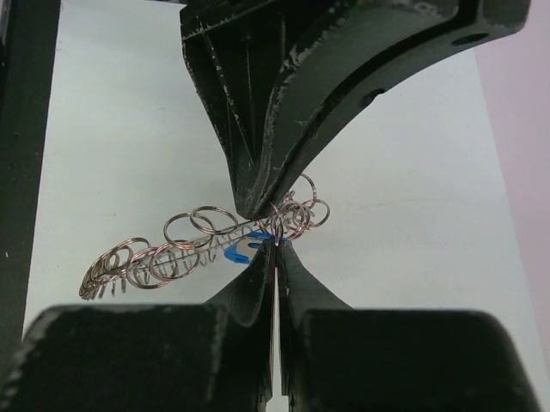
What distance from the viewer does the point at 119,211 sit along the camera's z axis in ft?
0.981

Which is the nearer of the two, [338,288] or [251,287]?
[251,287]

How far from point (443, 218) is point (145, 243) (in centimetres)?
41.5

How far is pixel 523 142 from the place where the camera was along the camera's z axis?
57.2cm

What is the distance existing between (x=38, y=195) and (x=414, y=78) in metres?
0.543

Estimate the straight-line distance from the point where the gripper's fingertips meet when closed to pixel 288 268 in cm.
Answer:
4.4

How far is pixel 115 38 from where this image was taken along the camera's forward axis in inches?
13.19

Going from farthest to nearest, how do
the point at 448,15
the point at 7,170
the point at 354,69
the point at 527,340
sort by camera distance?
the point at 527,340 → the point at 7,170 → the point at 354,69 → the point at 448,15

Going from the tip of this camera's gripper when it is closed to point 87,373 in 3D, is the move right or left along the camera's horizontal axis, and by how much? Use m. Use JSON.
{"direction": "left", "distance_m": 0.016}

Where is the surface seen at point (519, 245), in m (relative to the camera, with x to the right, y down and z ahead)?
(0.412, 0.064, 0.568)

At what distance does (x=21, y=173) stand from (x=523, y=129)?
711mm

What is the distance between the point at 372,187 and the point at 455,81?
0.322 meters

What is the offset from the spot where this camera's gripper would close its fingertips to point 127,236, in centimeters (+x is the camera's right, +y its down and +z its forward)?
(-13.3, 0.8, 14.8)

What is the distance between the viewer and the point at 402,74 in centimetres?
9.8

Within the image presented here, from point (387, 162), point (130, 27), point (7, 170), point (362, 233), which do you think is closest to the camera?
point (7, 170)

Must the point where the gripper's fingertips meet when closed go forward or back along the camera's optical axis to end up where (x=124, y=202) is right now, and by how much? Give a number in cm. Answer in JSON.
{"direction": "forward", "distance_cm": 15.3}

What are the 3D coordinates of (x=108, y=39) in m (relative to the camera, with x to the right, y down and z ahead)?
(-0.170, -0.169, 0.332)

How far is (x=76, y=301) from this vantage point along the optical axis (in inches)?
10.60

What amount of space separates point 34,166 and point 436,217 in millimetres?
490

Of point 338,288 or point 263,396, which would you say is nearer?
point 263,396

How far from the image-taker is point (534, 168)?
21.87 inches

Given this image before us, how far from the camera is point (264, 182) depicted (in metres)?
0.132

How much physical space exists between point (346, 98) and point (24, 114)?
0.999ft

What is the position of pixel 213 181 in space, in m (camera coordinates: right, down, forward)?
(-0.067, -0.028, 0.346)

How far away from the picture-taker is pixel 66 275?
0.271m

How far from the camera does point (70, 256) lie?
0.902 ft

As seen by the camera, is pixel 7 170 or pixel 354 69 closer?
pixel 354 69
